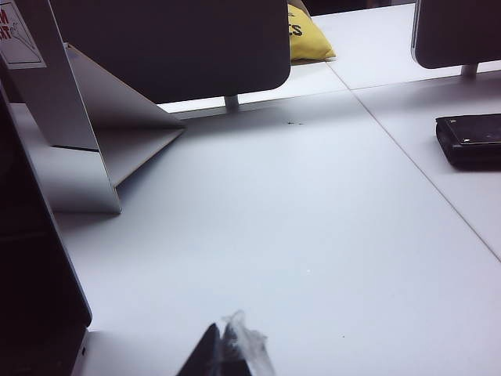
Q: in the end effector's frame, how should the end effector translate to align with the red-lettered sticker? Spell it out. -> left: nineteen centimetres, up: three centimetres
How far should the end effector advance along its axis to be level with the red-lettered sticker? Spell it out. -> twenty-five centimetres
